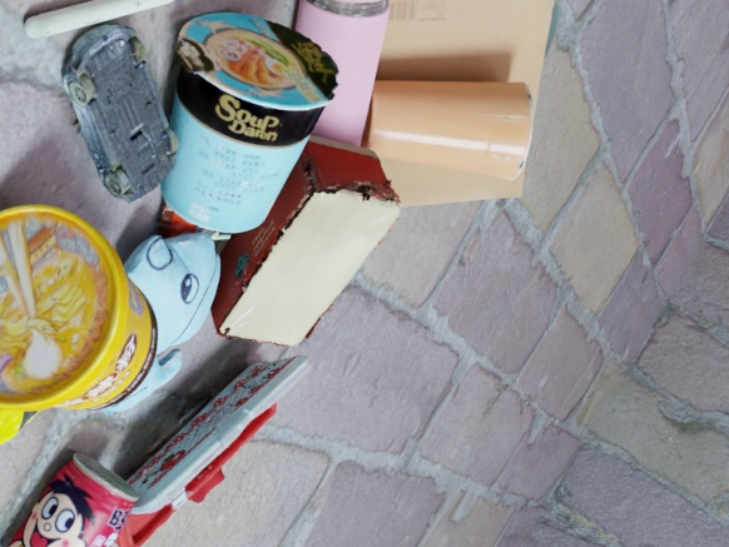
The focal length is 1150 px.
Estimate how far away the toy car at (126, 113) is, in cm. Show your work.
Edges: (90, 26), (146, 194)
Real span ≈ 11.0 cm
Apparent span = √((146 - 90)² + (194 - 26)²) = 177 px
Depth = focal length × real span / apparent span = 1150 × 11.0 / 177 = 71.5 cm
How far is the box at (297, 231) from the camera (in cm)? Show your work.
Edges: (372, 152), (230, 338)
Real span ≈ 17.7 cm
Apparent span = √((372 - 230)² + (338 - 152)²) = 234 px
Depth = focal length × real span / apparent span = 1150 × 17.7 / 234 = 87.0 cm
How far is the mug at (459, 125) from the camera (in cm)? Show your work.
Edges: (370, 111), (531, 134)
Real span ≈ 12.8 cm
Apparent span = √((531 - 370)² + (134 - 111)²) = 163 px
Depth = focal length × real span / apparent span = 1150 × 12.8 / 163 = 90.3 cm
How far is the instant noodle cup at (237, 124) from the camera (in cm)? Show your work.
Edges: (231, 12), (231, 236)
Real span ≈ 15.1 cm
Apparent span = 236 - 12 = 224 px
Depth = focal length × real span / apparent span = 1150 × 15.1 / 224 = 77.5 cm
